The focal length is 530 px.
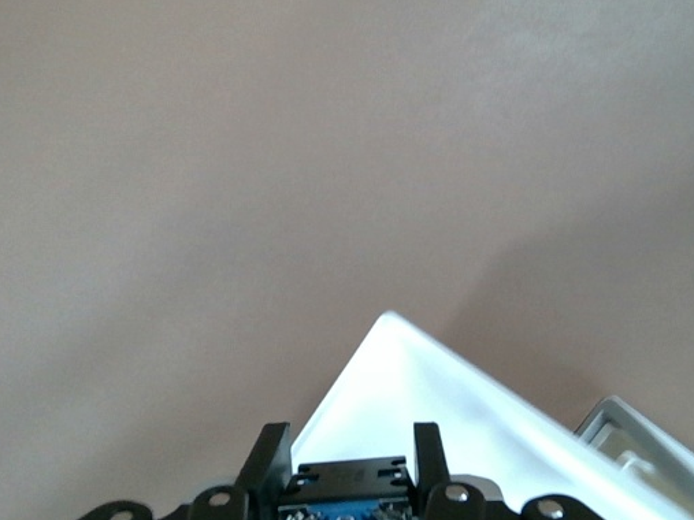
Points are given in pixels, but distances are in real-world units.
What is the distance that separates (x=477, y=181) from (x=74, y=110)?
1.043ft

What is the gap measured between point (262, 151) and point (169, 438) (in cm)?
24.5

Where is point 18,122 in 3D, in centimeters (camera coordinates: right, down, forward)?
(-26.1, -11.0, 43.7)

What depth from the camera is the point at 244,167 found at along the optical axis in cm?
41.1

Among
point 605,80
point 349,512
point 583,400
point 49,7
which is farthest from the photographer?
point 49,7

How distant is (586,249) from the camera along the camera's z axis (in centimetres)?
37.6

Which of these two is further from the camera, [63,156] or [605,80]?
[63,156]

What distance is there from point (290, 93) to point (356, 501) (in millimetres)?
330

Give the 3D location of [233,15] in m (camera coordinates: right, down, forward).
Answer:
(-0.085, -0.184, 0.402)

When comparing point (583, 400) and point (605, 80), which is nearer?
point (605, 80)

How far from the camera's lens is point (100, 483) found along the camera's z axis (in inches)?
17.97

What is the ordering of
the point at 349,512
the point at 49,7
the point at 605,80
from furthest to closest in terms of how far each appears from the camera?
the point at 49,7 → the point at 605,80 → the point at 349,512

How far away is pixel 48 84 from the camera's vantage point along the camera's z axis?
1.410 ft

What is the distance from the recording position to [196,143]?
416 millimetres

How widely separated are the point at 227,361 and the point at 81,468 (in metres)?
0.161

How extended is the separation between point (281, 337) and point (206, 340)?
0.202ft

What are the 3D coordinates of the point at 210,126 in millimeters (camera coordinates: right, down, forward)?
(-104, -102, 413)

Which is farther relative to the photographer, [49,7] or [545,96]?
[49,7]

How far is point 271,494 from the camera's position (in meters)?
0.135

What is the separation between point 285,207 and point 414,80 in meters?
0.135

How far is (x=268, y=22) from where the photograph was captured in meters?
0.398

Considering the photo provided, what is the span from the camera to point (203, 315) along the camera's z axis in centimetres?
42.8

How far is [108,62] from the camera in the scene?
420mm
